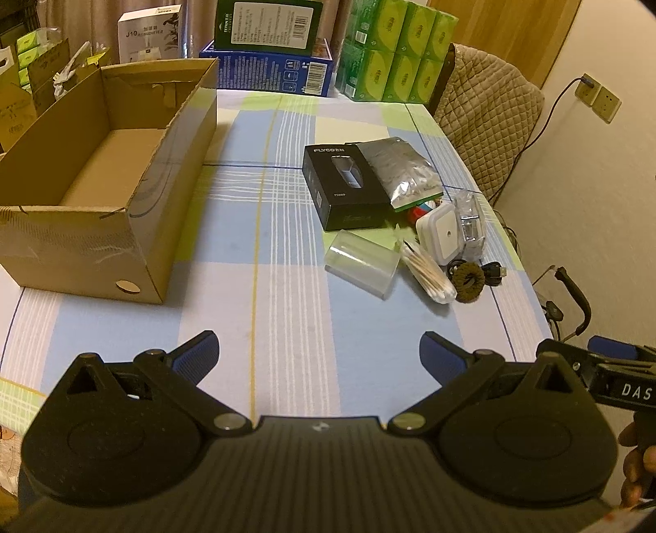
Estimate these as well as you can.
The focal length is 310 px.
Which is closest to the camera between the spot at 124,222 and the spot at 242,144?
spot at 124,222
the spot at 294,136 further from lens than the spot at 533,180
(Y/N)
N
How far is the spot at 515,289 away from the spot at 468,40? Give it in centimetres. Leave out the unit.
71.7
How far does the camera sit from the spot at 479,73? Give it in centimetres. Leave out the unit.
66.2
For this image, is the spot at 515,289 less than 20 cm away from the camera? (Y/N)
N
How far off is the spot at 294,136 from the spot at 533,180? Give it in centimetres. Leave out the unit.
85.3
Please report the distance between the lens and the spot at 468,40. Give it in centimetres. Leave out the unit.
62.0
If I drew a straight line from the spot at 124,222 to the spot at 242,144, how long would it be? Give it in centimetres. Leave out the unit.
31.3
